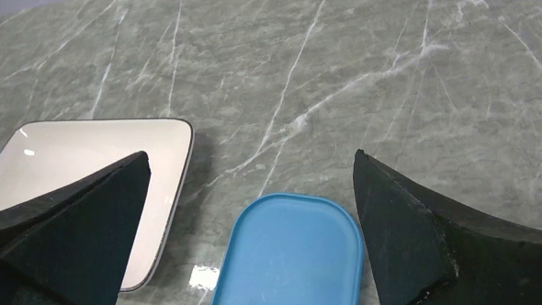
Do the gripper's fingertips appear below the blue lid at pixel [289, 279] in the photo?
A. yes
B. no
B.
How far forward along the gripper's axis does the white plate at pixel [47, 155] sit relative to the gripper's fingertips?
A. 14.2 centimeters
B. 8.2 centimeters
A.
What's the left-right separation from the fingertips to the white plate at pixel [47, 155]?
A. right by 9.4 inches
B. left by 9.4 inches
B.
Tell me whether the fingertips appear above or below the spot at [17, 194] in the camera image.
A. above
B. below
A.
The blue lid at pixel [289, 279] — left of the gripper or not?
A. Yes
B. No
B.
